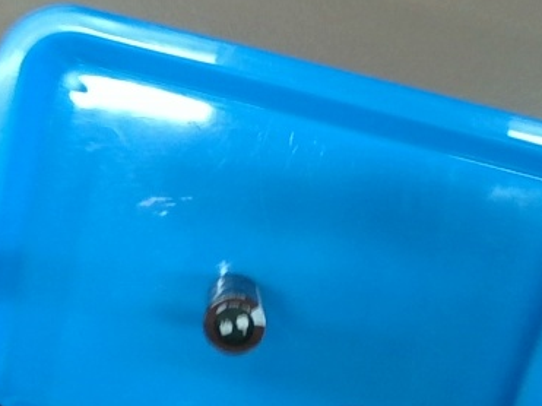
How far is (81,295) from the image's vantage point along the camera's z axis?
30.3cm

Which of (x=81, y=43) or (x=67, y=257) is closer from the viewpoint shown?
(x=81, y=43)

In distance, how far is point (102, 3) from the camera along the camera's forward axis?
28.7 cm

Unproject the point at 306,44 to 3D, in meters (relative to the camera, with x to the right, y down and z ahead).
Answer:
(0.017, -0.081, 0.298)

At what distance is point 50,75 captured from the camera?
27.9cm

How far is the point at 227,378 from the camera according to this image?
1.034ft

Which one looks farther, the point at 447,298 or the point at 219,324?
the point at 447,298

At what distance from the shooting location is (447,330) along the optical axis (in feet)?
1.05

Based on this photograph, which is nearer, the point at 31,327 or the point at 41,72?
the point at 41,72

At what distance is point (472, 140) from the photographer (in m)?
0.29

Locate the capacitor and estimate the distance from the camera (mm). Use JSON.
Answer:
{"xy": [234, 314], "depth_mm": 268}

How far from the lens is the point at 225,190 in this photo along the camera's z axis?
0.993ft

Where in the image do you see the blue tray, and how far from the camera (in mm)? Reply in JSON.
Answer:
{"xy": [27, 62], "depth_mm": 262}

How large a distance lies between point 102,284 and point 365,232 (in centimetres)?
14.6

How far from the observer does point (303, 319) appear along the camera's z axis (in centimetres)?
31.4

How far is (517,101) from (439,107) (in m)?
0.06

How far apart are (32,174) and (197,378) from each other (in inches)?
5.71

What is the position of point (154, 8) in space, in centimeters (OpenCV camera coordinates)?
(-6.0, -10.0, 29.0)

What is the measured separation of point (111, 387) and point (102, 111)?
0.507 ft
